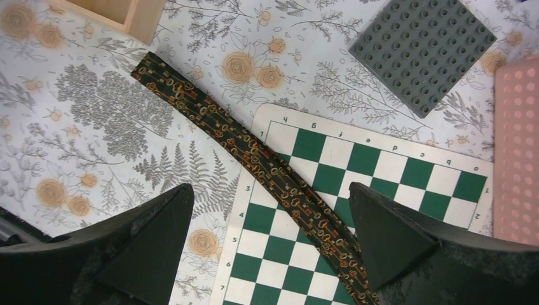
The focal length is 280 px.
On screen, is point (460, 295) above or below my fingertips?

below

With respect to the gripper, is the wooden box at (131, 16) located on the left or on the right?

left

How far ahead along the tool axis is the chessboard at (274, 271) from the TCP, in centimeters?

3.8 cm

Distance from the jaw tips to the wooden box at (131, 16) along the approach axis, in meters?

0.213 m

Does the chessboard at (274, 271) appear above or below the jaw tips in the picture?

below

